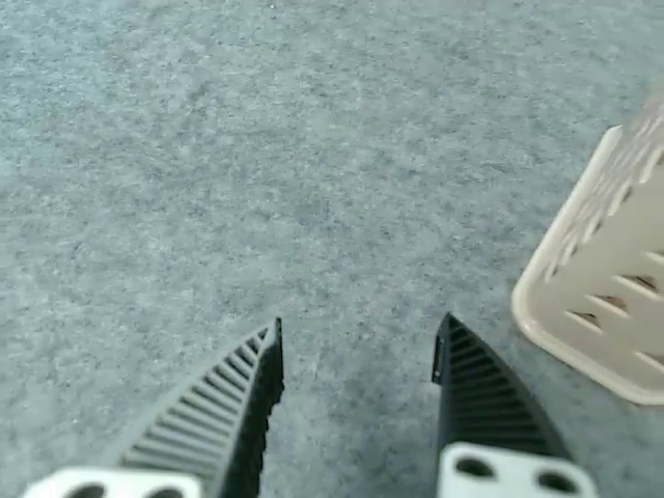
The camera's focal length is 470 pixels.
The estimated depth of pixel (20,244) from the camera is 0.159 m.
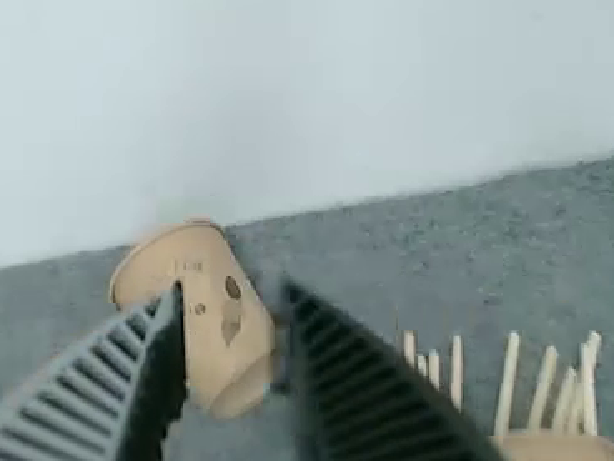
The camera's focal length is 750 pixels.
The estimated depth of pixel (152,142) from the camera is 0.467 m.
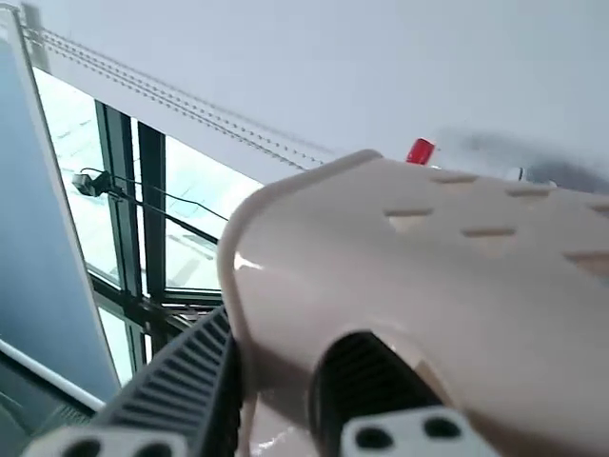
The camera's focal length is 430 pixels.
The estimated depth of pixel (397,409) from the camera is 0.111 m.
